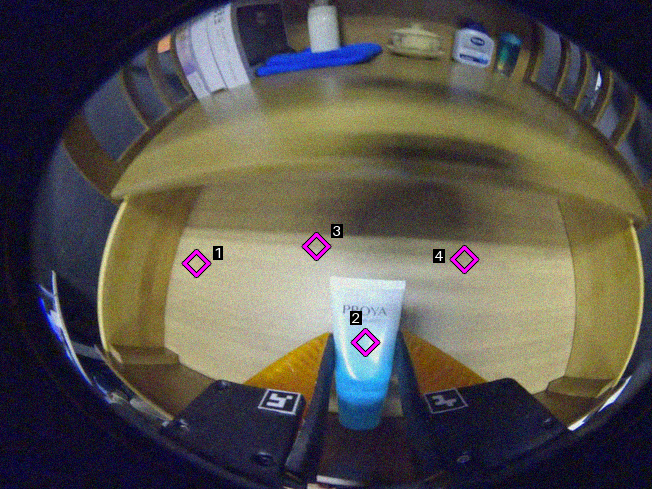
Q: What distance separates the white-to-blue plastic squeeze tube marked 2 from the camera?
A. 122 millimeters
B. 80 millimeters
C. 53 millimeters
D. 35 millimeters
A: A. 122 millimeters
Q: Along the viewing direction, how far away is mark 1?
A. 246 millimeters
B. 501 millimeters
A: A. 246 millimeters
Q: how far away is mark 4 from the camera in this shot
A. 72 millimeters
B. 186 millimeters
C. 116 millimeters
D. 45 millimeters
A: B. 186 millimeters
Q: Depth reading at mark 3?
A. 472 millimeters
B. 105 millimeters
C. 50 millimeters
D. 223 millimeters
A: D. 223 millimeters
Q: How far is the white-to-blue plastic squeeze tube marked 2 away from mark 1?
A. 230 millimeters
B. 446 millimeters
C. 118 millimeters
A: A. 230 millimeters
